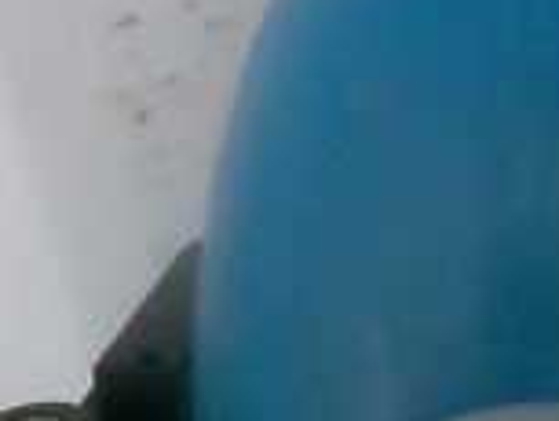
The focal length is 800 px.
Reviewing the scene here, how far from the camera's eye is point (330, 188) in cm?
6.9

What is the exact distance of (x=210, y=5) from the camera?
0.269 metres

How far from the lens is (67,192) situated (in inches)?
11.67

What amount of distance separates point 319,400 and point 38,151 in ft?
0.809

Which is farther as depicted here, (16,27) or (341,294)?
(16,27)

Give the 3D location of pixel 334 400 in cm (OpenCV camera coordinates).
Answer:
(0.5, 1.6, 6.5)

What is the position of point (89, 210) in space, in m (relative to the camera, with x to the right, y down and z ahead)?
(-0.067, 0.000, 0.297)

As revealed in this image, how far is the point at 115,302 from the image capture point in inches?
12.02

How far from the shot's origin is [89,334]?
311 millimetres

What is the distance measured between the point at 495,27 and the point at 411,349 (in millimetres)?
29

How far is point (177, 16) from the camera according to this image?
27.2cm

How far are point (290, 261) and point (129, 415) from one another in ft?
0.076

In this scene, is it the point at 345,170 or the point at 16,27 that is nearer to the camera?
the point at 345,170

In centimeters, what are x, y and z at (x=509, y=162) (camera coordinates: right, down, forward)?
(1.9, -0.4, 6.5)

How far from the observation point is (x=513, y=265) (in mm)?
63

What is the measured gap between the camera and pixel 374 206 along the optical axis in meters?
0.067

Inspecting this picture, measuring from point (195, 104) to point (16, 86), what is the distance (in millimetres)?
62

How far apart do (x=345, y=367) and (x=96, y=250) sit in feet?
0.806

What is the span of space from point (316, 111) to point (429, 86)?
1.0 cm

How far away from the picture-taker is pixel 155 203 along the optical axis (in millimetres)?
292

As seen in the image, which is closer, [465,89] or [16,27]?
[465,89]
